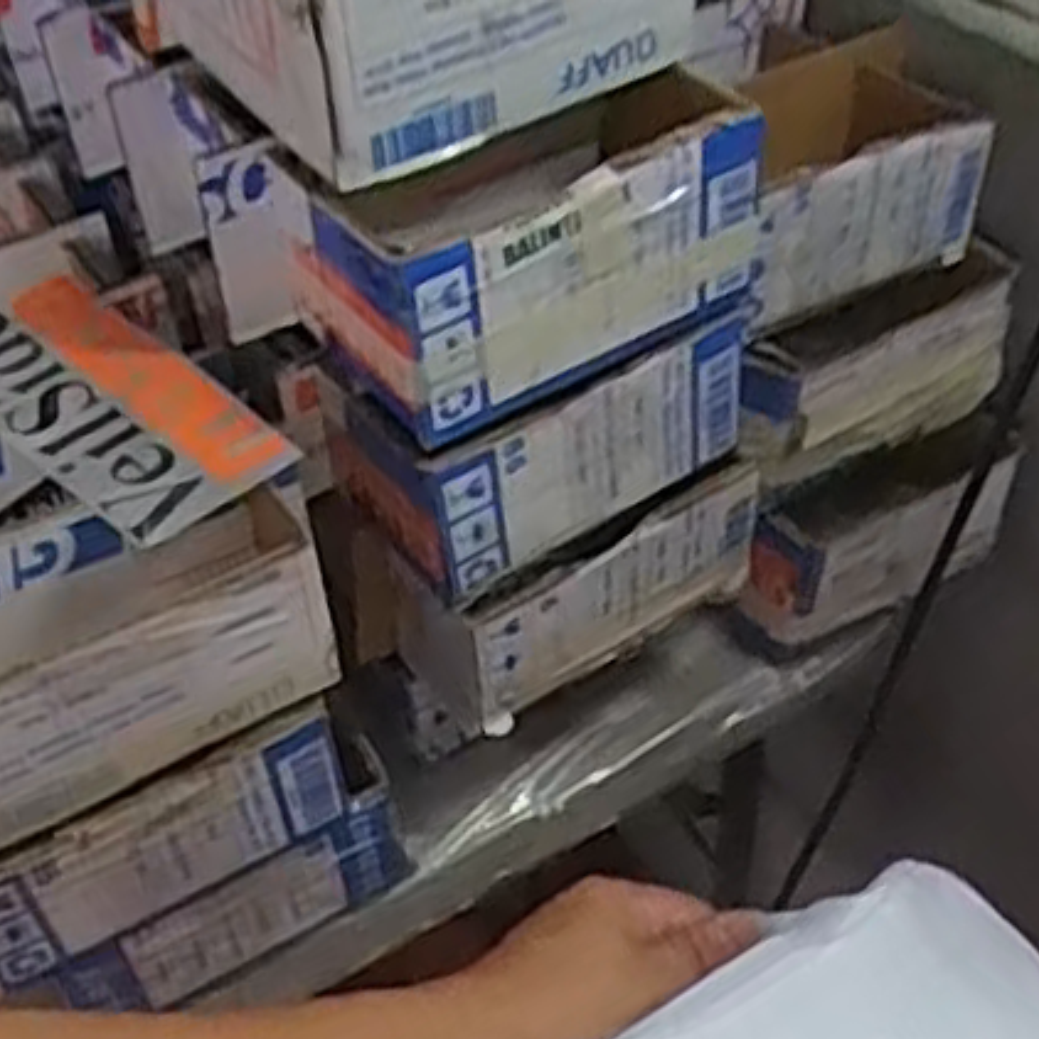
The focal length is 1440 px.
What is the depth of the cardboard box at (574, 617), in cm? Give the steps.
Edges: (397, 652), (750, 555)
Physical size ~ 16.2 cm
Size in pixels = sqrt((750 - 397)**2 + (652 - 555)**2) = 366 px
Depth = focal length * physical size / size in pixels = 1440 * 16.2 / 366 = 63.7 cm
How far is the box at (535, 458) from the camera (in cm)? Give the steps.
Edges: (332, 472), (740, 400)
Physical size ~ 16.7 cm
Size in pixels = sqrt((740 - 332)**2 + (472 - 400)**2) = 414 px
Depth = focal length * physical size / size in pixels = 1440 * 16.7 / 414 = 58.1 cm
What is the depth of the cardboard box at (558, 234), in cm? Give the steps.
Edges: (295, 292), (764, 133)
Physical size ~ 18.3 cm
Size in pixels = sqrt((764 - 295)**2 + (292 - 133)**2) = 495 px
Depth = focal length * physical size / size in pixels = 1440 * 18.3 / 495 = 53.2 cm
